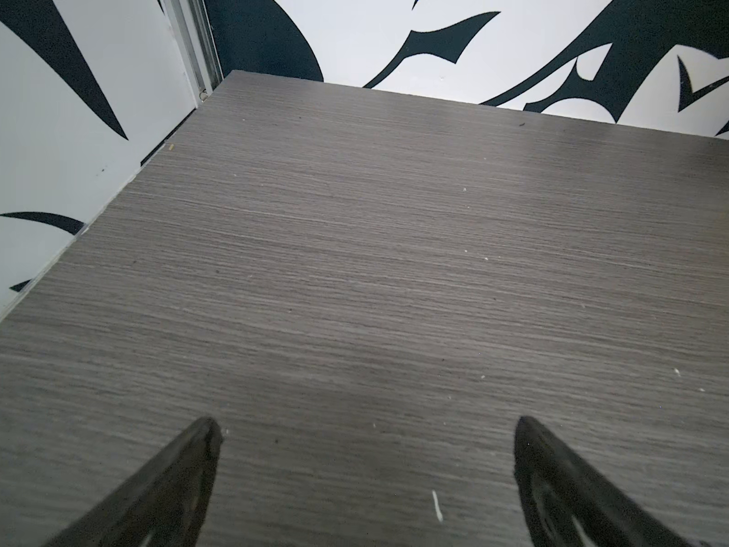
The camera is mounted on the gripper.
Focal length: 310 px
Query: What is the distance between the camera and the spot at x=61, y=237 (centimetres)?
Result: about 26.7 centimetres
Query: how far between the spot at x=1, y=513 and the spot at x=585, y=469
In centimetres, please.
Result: about 21.1 centimetres
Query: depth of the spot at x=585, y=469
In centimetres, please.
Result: about 7.0 centimetres
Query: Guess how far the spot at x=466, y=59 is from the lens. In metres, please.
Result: about 0.361 metres
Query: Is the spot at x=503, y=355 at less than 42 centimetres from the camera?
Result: yes
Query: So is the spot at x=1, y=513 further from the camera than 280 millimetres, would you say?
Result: no
